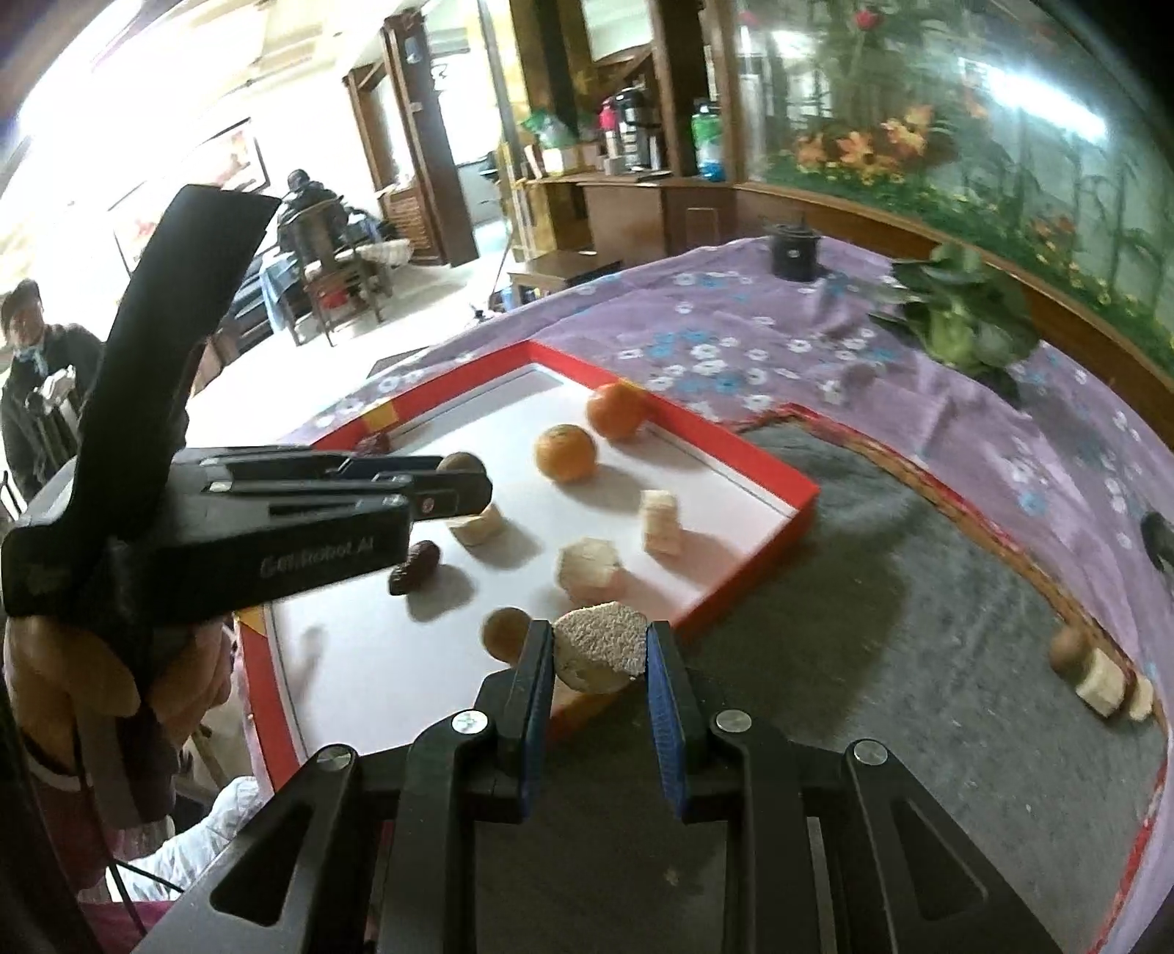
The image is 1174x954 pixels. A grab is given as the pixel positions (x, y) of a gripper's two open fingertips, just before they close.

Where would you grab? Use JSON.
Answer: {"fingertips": [[620, 539], [699, 536]]}

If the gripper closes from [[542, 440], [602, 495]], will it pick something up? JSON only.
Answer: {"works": true}

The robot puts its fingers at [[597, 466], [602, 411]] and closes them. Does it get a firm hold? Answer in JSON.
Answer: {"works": false, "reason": "finger_hits_object"}

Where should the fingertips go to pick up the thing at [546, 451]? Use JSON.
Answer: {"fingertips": [[516, 460], [611, 491]]}

